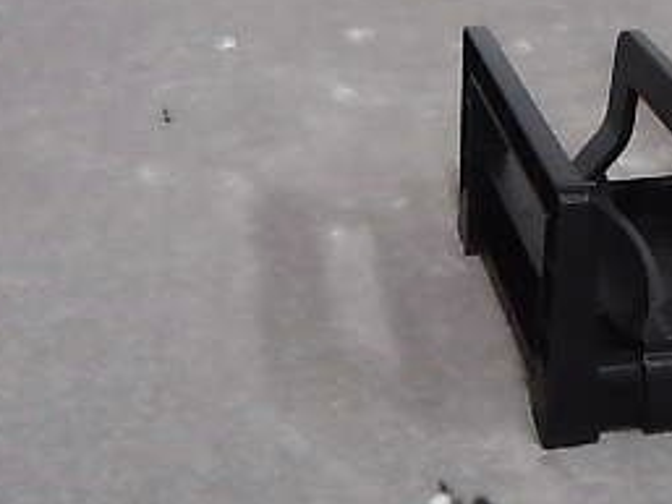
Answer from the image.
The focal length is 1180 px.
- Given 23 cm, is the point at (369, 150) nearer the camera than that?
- no
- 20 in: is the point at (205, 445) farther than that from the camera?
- no
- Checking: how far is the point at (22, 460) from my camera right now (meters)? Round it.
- 0.33 m
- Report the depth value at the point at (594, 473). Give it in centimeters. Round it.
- 31 cm
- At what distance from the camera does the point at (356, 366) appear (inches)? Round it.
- 14 in
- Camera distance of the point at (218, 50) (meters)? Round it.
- 0.58 m
